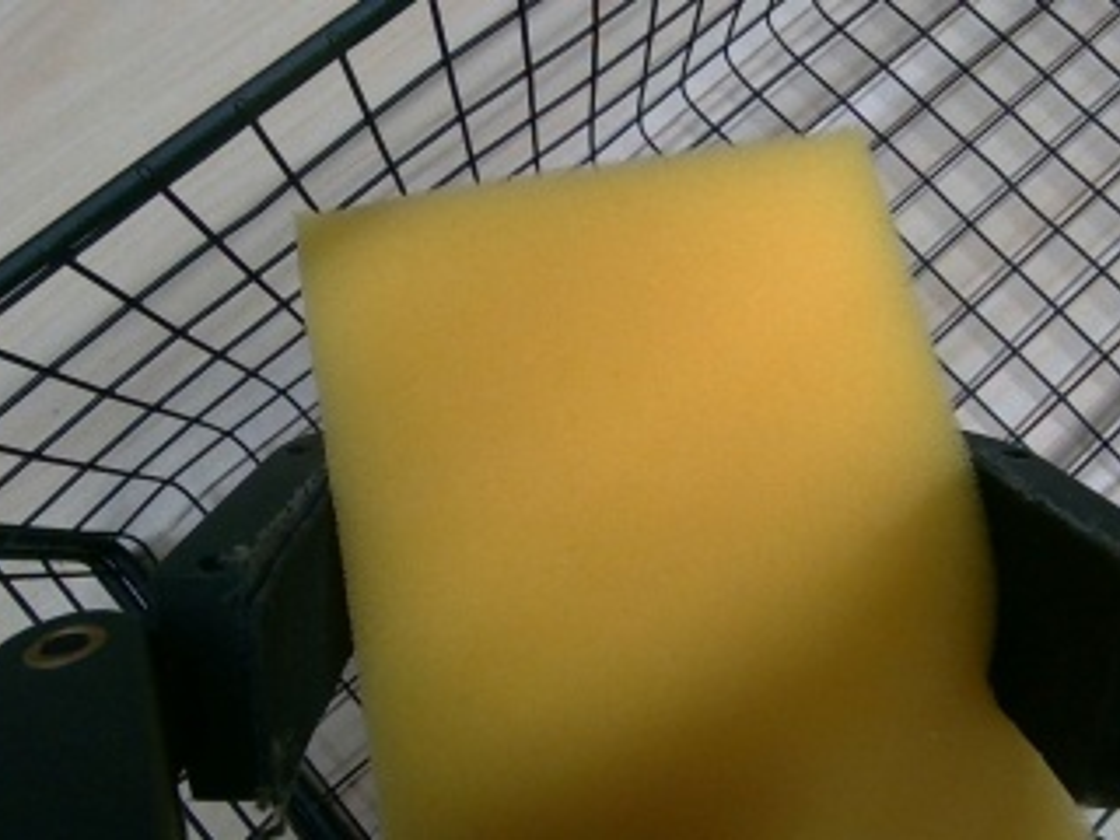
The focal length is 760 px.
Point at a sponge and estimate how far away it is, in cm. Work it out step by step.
Pixel: (642, 509)
Edge pixels: (348, 578), (971, 483)
Size in pixels = √((971 − 348)² + (578 − 483)²) = 630 px
Real size ≈ 6.7 cm
Depth = focal length × real size / size in pixels = 760 × 6.7 / 630 = 8.1 cm
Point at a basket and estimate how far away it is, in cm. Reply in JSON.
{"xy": [99, 225], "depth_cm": 8.2}
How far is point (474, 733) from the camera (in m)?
0.073
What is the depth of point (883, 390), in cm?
8.2
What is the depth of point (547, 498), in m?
0.078
